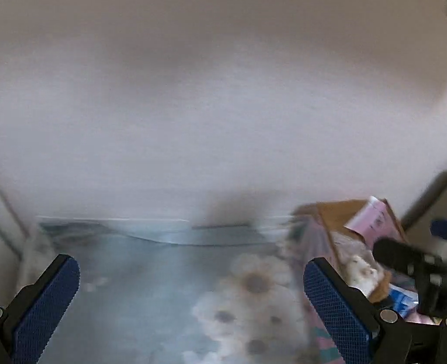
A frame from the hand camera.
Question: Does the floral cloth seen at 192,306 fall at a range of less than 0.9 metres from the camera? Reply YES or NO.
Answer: YES

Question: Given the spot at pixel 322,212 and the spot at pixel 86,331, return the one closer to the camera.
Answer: It's the spot at pixel 86,331.

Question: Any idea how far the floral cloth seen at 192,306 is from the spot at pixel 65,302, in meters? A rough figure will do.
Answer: Around 0.31 metres, point to point.

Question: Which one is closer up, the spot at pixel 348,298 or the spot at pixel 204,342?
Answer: Closer: the spot at pixel 348,298

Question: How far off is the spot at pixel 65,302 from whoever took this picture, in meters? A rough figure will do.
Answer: Roughly 0.08 metres from the viewpoint.

